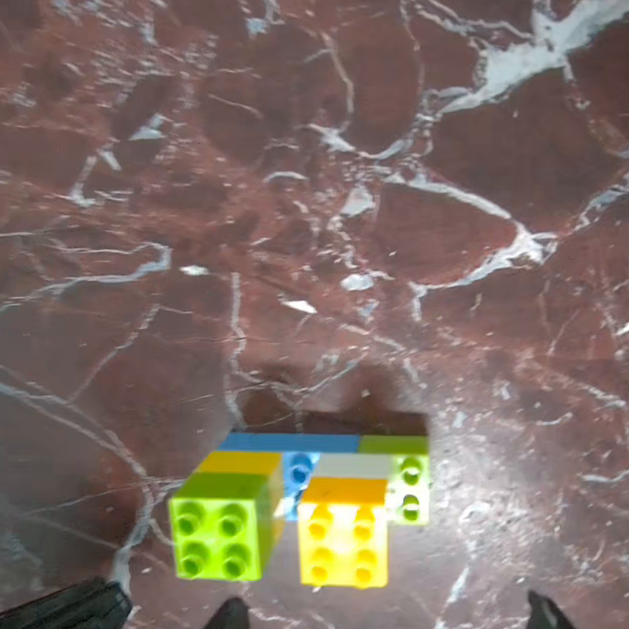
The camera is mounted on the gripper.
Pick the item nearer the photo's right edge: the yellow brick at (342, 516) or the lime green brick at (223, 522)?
the yellow brick
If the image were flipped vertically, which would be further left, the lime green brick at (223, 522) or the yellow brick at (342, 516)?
the lime green brick
